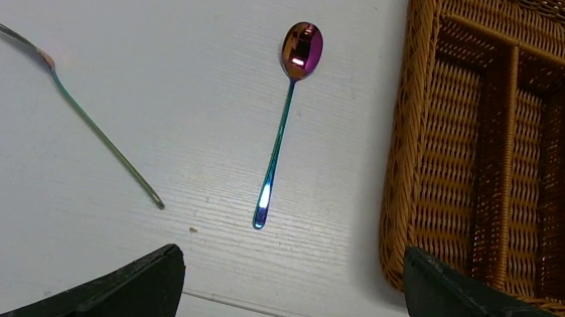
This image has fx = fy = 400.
(1) How far forward until the jaws are level with the iridescent purple spoon seen at (303, 42)? In mm, please. Roughly is fine.
Solution: 291
(2) Lateral shift needed to align the end effector with the tray seen at (496, 170)? In mm, please. Roughly is fine. Count right as positive.
Solution: 192
(3) From the fingertips, how far forward (along the gripper axis) is the tray seen at (496, 170)? In mm, please. Roughly is fine.
Solution: 196
